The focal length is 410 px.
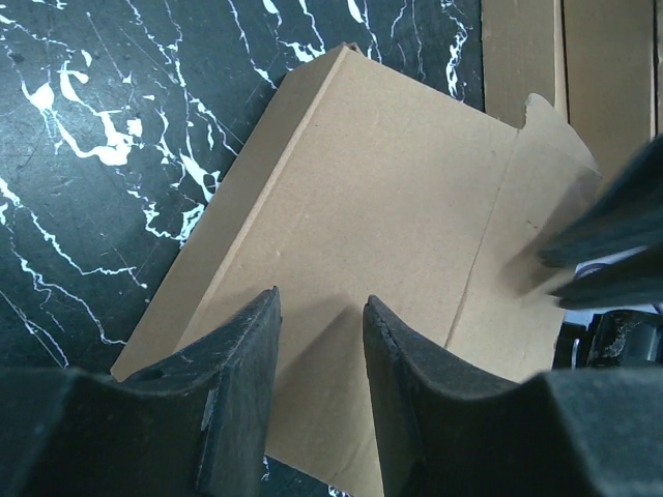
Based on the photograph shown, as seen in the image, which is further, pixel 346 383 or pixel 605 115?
pixel 605 115

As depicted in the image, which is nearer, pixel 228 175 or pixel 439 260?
pixel 439 260

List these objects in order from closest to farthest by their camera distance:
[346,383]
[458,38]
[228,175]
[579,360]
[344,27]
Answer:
[346,383], [228,175], [344,27], [458,38], [579,360]

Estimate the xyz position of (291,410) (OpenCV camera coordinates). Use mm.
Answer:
(-12, 57, 145)

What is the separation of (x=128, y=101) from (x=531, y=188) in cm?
18.2

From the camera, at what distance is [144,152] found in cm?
17.9

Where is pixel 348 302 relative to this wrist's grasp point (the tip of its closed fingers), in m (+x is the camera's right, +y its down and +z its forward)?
(0.011, 0.001, 0.008)

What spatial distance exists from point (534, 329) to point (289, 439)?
0.353 ft

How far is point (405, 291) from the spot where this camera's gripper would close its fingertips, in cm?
3.7

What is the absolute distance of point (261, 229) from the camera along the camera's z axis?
6.27 inches

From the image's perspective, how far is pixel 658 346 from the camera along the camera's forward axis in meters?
0.373

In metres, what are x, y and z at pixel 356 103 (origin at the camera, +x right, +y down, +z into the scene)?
(0.015, -0.066, 0.179)

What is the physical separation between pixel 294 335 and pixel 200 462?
9.0 cm

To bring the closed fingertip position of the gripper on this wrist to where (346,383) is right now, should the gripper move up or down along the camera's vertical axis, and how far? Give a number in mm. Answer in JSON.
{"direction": "down", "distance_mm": 30}

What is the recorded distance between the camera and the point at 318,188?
0.167 m

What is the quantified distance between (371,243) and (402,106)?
6.7 centimetres

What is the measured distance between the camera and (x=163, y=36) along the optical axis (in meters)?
0.181

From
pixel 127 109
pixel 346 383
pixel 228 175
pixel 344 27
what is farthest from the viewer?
pixel 344 27

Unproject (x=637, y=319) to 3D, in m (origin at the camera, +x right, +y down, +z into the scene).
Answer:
(0.301, 0.065, 0.385)

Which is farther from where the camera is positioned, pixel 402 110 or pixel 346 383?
pixel 402 110

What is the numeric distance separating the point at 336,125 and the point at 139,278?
0.361ft

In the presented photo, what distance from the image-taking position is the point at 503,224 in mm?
175

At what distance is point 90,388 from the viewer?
3.7cm

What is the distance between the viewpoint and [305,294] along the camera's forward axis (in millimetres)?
156

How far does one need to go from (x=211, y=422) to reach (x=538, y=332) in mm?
149

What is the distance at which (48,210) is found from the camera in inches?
6.13

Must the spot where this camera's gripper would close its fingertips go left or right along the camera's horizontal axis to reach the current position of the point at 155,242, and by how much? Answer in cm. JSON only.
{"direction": "left", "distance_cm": 7.5}
